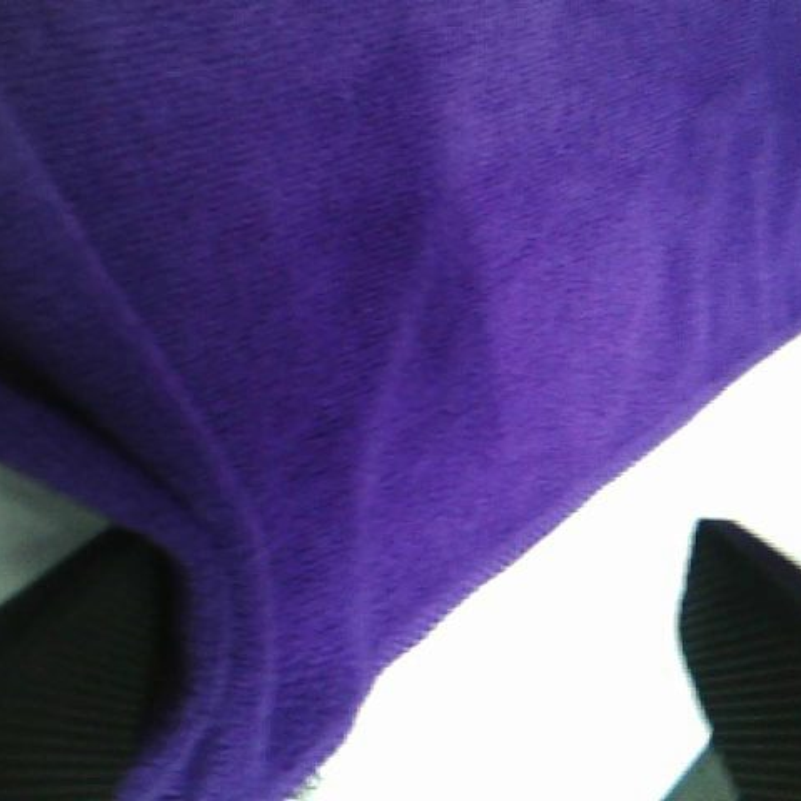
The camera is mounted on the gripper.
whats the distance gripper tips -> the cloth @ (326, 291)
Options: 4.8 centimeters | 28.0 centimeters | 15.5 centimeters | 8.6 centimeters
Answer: 4.8 centimeters
